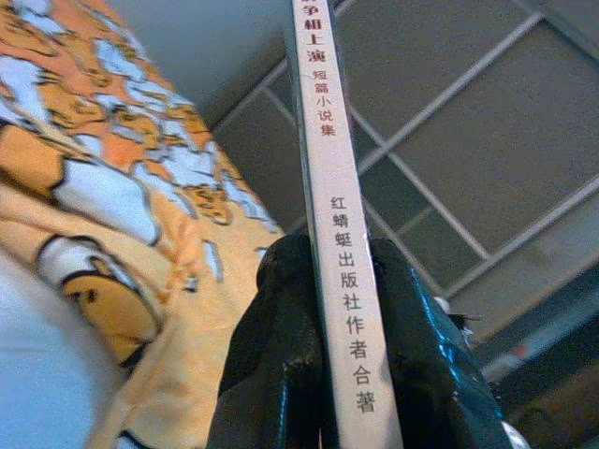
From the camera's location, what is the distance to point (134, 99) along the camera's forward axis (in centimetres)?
78.6

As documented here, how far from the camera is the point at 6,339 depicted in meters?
0.280

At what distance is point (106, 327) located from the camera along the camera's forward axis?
1.110 ft

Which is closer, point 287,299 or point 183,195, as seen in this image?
point 287,299

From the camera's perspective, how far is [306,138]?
0.079 metres

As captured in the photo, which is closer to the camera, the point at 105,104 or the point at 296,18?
the point at 296,18

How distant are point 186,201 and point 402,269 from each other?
0.622 metres

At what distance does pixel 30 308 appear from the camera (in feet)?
1.009

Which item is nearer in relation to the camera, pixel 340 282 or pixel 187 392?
pixel 340 282

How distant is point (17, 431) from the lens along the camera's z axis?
0.251m

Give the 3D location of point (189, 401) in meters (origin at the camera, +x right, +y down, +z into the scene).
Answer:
(-0.100, 0.152, 0.332)

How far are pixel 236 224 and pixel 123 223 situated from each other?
373 mm

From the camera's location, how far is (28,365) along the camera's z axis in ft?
0.921

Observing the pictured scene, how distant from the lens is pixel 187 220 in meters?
0.491

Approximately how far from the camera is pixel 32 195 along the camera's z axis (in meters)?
0.335

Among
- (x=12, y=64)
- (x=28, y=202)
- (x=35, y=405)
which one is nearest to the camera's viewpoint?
(x=35, y=405)

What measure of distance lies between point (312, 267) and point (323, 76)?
43 mm

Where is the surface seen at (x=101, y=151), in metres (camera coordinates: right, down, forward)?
(-0.288, -0.109, 0.538)

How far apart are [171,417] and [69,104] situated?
1.611ft

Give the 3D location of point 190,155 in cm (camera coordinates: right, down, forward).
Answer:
(-24.3, -15.4, 81.4)

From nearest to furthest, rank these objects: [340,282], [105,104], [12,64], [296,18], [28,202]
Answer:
[340,282] < [296,18] < [28,202] < [12,64] < [105,104]

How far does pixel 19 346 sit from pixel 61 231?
0.332 feet

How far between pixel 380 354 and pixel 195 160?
81.0 cm
